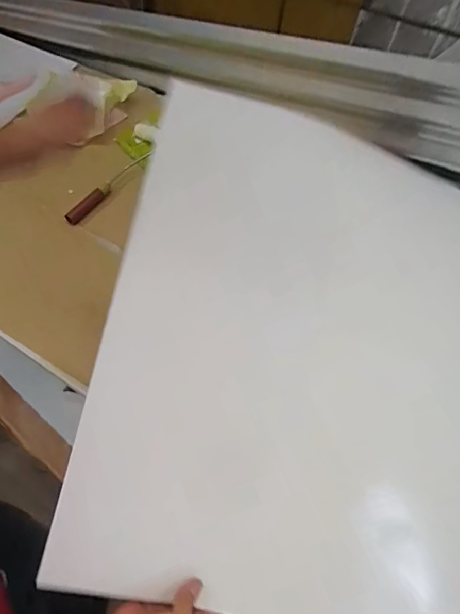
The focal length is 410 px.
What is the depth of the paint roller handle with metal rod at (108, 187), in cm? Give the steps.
Endpoints: (68, 223), (149, 152)
Real size ≈ 23.5 cm
Apparent size = √((149 - 68)² + (223 - 152)²) = 108 px
Depth = focal length · real size / apparent size = 410 · 23.5 / 108 = 89.2 cm
